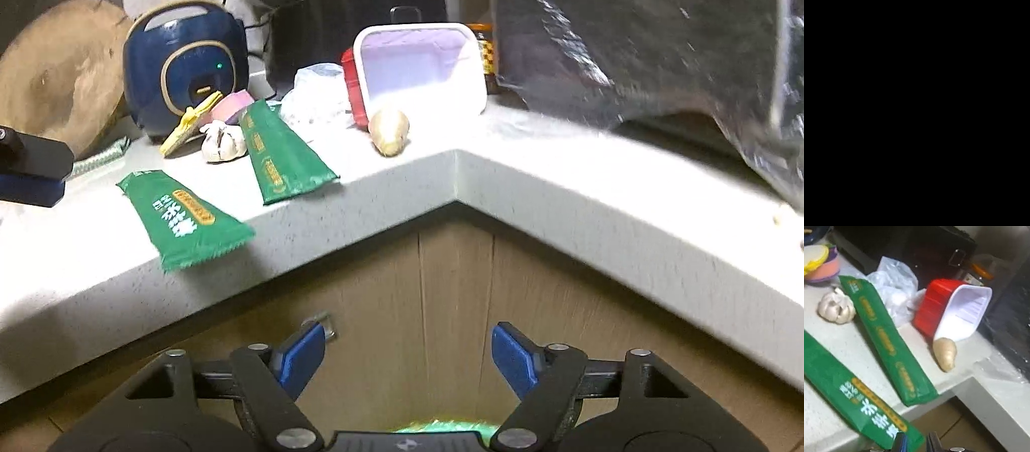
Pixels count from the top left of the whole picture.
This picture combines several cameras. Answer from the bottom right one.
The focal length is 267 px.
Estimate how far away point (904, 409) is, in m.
0.31
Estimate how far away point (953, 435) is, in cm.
51.4
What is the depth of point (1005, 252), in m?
0.65
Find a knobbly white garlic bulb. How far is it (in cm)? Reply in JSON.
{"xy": [835, 304], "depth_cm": 34.1}
